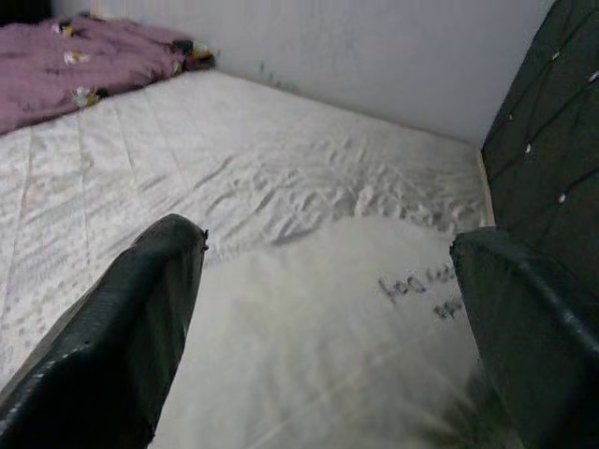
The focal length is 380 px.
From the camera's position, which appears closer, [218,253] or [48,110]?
[218,253]

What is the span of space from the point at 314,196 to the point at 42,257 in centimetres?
51.0

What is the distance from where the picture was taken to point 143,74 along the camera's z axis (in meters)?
1.21

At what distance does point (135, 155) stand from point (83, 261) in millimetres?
345

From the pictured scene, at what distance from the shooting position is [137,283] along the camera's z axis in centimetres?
6.5

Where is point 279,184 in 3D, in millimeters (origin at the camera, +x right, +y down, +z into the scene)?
(-44, -79, 862)

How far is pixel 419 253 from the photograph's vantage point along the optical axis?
0.48 m

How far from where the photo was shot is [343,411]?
0.30 meters

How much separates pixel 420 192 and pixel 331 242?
1.782 ft

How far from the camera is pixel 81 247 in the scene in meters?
0.60

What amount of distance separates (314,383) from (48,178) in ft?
2.25

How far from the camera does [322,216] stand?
79.2cm

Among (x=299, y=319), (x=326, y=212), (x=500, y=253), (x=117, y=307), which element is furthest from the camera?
(x=326, y=212)

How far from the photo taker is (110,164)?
2.661 ft

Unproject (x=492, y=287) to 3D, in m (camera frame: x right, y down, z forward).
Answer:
(0.042, 0.015, 0.083)

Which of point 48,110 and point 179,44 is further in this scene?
point 179,44

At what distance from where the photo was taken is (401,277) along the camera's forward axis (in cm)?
42.4

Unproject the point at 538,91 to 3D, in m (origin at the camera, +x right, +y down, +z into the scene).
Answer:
(0.554, -0.298, 0.890)

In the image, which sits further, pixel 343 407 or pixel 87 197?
pixel 87 197

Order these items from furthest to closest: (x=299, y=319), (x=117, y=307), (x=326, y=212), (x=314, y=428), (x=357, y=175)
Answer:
1. (x=357, y=175)
2. (x=326, y=212)
3. (x=299, y=319)
4. (x=314, y=428)
5. (x=117, y=307)

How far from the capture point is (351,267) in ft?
1.38

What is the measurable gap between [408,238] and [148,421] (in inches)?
18.48

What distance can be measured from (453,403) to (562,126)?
1.975 feet
